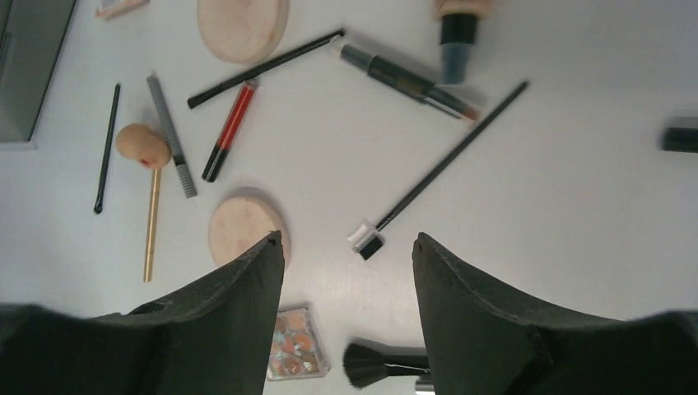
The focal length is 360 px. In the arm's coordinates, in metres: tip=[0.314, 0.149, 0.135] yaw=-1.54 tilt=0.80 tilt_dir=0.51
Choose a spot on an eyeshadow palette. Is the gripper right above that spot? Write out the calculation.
Eyeshadow palette: at (296, 355)
Where the gripper would land: (424, 188)
Offset right in the picture ≈ -0.114 m
Offset up in the picture ≈ -0.170 m
Picture right, in the arm's axes = (cos(yaw), sin(yaw)) = (cos(-1.54), sin(-1.54)) = (0.031, -1.000)
Picture up, in the arm's axes = (-sin(yaw), cos(yaw)) = (1.000, 0.031)
Move = offset right · picture right + offset up · picture up = -0.114 · (0.031, -1.000) + (-0.170) · (1.000, 0.031) = (-0.174, 0.109) m
Target = tip + move = (0.314, 0.149) + (-0.174, 0.109) = (0.140, 0.258) m
Length of the move = √((-0.174)² + 0.109²) = 0.205 m
Lined up (within 0.02 m)? 0.205 ≥ 0.02, so no
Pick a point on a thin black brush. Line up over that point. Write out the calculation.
Thin black brush: at (369, 366)
Where the gripper would land: (424, 188)
Offset right in the picture ≈ -0.037 m
Offset up in the picture ≈ -0.153 m
Picture right, in the arm's axes = (cos(yaw), sin(yaw)) = (cos(-1.54), sin(-1.54)) = (0.031, -1.000)
Picture up, in the arm's axes = (-sin(yaw), cos(yaw)) = (1.000, 0.031)
Move = offset right · picture right + offset up · picture up = -0.037 · (0.031, -1.000) + (-0.153) · (1.000, 0.031) = (-0.154, 0.032) m
Target = tip + move = (0.314, 0.149) + (-0.154, 0.032) = (0.160, 0.181) m
Length of the move = √((-0.154)² + 0.032²) = 0.157 m
Lined up to begin with (within 0.02 m)? 0.157 ≥ 0.02, so no
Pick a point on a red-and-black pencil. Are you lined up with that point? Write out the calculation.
Red-and-black pencil: at (221, 148)
Where the gripper would land: (424, 188)
Offset right in the picture ≈ -0.189 m
Offset up in the picture ≈ 0.026 m
Picture right, in the arm's axes = (cos(yaw), sin(yaw)) = (cos(-1.54), sin(-1.54)) = (0.031, -1.000)
Picture up, in the arm's axes = (-sin(yaw), cos(yaw)) = (1.000, 0.031)
Move = offset right · picture right + offset up · picture up = -0.189 · (0.031, -1.000) + 0.026 · (1.000, 0.031) = (0.020, 0.190) m
Target = tip + move = (0.314, 0.149) + (0.020, 0.190) = (0.334, 0.339) m
Length of the move = √(0.020² + 0.190²) = 0.191 m
Lined up (within 0.02 m)? 0.191 ≥ 0.02, so no
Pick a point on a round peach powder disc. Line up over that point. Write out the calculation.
Round peach powder disc: at (240, 24)
Where the gripper would land: (424, 188)
Offset right in the picture ≈ -0.158 m
Offset up in the picture ≈ 0.130 m
Picture right, in the arm's axes = (cos(yaw), sin(yaw)) = (cos(-1.54), sin(-1.54)) = (0.031, -1.000)
Picture up, in the arm's axes = (-sin(yaw), cos(yaw)) = (1.000, 0.031)
Move = offset right · picture right + offset up · picture up = -0.158 · (0.031, -1.000) + 0.130 · (1.000, 0.031) = (0.125, 0.162) m
Target = tip + move = (0.314, 0.149) + (0.125, 0.162) = (0.439, 0.311) m
Length of the move = √(0.125² + 0.162²) = 0.205 m
Lined up to begin with (within 0.02 m)? 0.205 ≥ 0.02, so no
